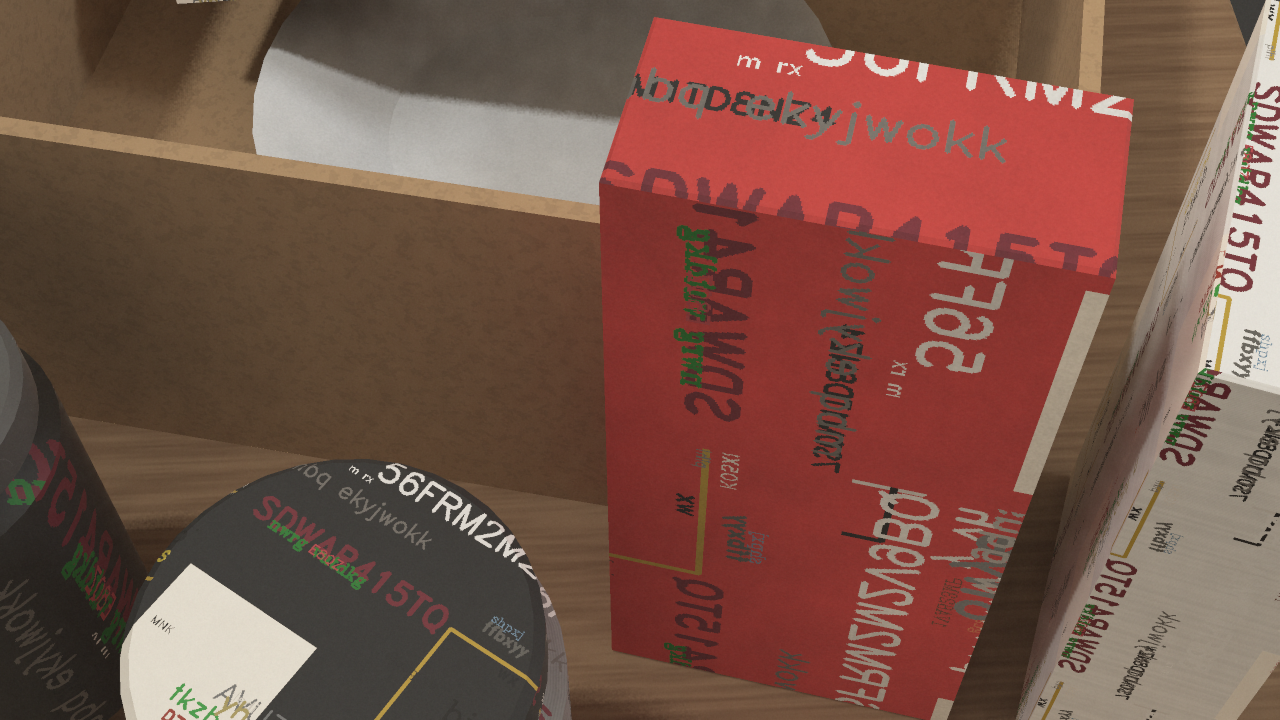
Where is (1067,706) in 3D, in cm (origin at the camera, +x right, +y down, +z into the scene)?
(9.4, 7.7, 37.5)

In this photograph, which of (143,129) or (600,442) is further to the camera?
(143,129)

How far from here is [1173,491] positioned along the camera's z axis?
29.8cm

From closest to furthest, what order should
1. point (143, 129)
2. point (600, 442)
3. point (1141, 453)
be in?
1. point (1141, 453)
2. point (600, 442)
3. point (143, 129)

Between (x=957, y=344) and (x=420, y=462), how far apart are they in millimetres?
200

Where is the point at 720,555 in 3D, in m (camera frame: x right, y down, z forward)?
(0.018, 0.043, 0.377)

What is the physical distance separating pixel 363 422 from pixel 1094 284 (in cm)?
22.7

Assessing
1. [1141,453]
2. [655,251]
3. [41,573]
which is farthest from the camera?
[41,573]

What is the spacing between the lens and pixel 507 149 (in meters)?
0.52

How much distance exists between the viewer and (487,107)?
1.738 ft

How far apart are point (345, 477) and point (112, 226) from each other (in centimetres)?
11.6

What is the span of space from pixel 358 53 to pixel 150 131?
0.07m

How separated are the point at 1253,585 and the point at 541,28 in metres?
0.32

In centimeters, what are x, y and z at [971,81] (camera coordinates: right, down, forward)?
(5.8, -4.8, 29.4)

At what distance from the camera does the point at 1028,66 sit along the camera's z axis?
1.662ft

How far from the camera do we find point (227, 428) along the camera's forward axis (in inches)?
18.16

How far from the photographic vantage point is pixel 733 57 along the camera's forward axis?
0.977ft

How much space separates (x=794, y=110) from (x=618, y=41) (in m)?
0.27

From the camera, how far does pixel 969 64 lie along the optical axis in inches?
21.50

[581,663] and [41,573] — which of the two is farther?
[581,663]

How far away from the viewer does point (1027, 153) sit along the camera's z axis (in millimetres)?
285

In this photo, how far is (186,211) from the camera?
38.3 cm
